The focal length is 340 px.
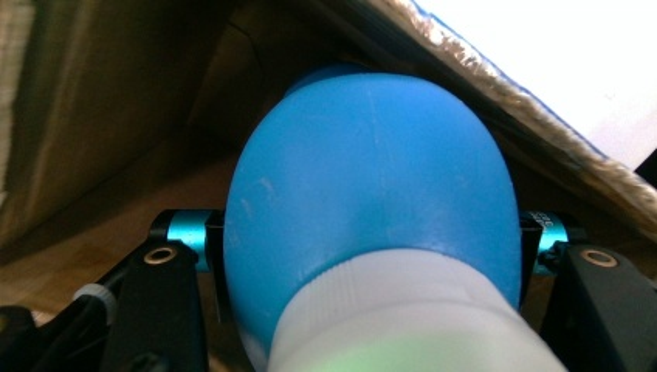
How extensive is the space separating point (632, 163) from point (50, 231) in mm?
339

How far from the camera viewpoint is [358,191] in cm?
6.5

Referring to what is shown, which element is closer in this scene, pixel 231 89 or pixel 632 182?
pixel 632 182

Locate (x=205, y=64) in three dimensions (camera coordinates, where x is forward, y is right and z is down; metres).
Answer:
(0.198, -0.073, -0.072)

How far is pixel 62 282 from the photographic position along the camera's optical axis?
3.43 inches

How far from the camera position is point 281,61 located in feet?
0.716

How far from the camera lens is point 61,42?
0.069 metres

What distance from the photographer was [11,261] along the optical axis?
85 mm

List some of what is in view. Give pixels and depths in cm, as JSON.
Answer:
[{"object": "blue spray bottle", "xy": [372, 186], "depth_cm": 6.5}]

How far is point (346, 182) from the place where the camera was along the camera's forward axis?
0.066m

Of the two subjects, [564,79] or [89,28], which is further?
[564,79]

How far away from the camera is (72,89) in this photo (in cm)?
7.9

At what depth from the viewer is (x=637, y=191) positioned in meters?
0.070

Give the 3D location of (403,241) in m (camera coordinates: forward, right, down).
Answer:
(0.064, 0.014, 0.010)

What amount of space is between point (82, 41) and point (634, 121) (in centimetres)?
31.2

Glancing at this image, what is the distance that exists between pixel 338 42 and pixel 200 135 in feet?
0.345

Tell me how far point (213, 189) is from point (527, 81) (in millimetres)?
208
